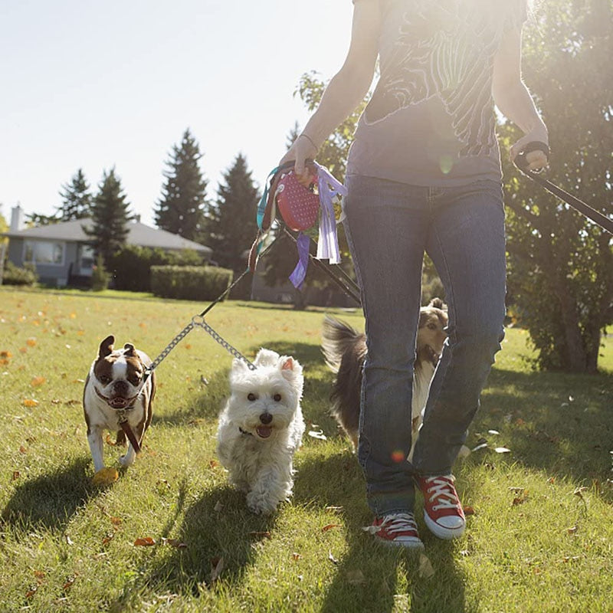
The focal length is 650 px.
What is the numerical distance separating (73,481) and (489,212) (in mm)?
2404

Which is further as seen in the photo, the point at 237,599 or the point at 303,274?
the point at 303,274

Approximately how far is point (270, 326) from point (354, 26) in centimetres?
1310

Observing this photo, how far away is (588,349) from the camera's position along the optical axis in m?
10.1

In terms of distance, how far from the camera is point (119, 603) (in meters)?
2.06

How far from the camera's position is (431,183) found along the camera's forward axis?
2531 mm

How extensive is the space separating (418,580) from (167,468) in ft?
5.76

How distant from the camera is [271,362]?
3682 mm

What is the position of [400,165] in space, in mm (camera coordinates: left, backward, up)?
(-365, -2529, 550)

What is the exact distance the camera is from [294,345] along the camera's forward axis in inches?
449

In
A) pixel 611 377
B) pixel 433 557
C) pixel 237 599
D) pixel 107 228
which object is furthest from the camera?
pixel 107 228

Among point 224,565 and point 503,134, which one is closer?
point 224,565

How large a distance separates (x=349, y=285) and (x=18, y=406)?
2774mm

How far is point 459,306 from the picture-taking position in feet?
8.26

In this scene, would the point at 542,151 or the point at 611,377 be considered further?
the point at 611,377

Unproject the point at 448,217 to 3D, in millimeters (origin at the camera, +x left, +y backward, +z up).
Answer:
(-553, -2529, 347)

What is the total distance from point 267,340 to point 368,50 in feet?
30.4

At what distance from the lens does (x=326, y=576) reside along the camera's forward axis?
2.32 metres

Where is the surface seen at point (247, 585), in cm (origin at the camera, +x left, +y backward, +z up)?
(20, -222, -95)

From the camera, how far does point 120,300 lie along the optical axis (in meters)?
23.6

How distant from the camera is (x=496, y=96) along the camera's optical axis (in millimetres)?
2916

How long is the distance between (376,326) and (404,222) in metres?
0.42

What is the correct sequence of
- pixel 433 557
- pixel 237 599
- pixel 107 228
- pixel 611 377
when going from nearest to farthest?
pixel 237 599
pixel 433 557
pixel 611 377
pixel 107 228
